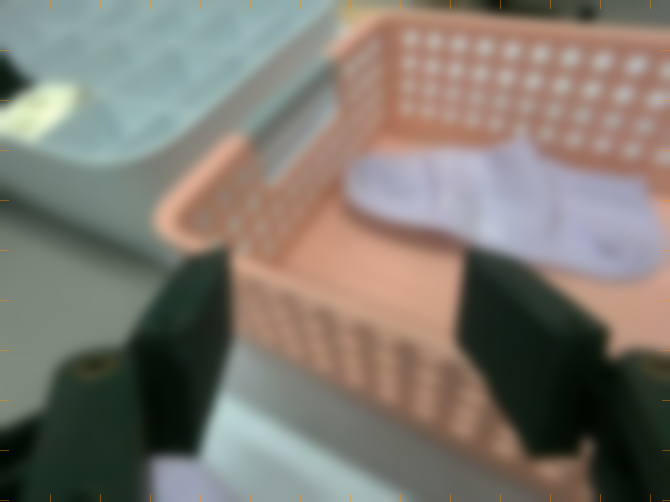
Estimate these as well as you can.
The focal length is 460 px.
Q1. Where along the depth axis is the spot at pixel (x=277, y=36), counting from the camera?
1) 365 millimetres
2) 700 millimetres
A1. 1

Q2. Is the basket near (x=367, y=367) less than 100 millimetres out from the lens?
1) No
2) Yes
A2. 1

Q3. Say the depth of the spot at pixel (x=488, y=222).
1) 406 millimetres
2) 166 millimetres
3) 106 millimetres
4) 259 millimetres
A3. 4

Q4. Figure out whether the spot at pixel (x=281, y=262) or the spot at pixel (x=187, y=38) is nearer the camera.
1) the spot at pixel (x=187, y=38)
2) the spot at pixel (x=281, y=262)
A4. 2

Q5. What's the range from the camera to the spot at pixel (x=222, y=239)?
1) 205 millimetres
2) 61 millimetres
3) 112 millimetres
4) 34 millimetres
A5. 1

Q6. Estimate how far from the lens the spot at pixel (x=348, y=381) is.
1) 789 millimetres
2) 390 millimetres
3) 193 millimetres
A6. 3

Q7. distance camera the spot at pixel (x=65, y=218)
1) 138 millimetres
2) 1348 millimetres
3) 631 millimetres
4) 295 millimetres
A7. 4

